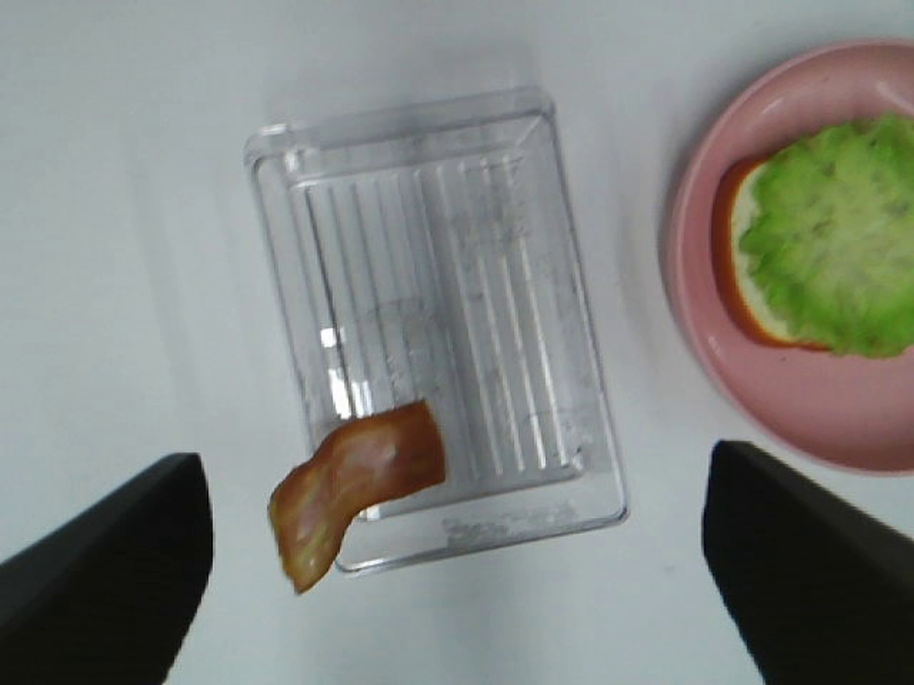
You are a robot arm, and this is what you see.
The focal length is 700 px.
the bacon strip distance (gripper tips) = 225 millimeters
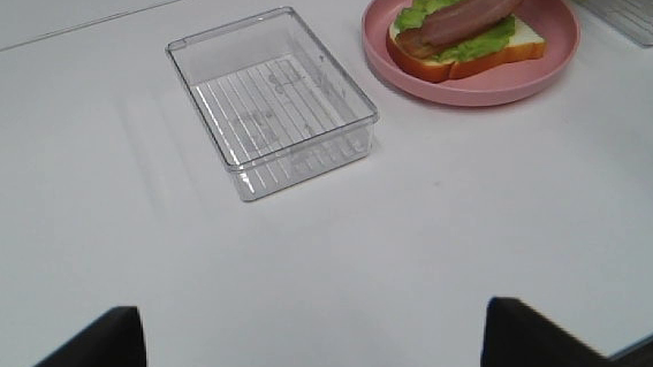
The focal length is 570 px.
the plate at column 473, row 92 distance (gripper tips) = 430 millimeters
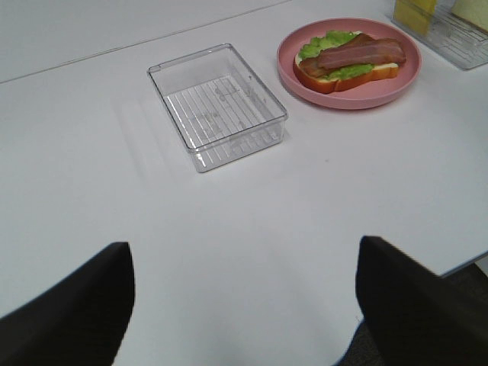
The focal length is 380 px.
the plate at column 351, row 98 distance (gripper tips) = 431 millimeters
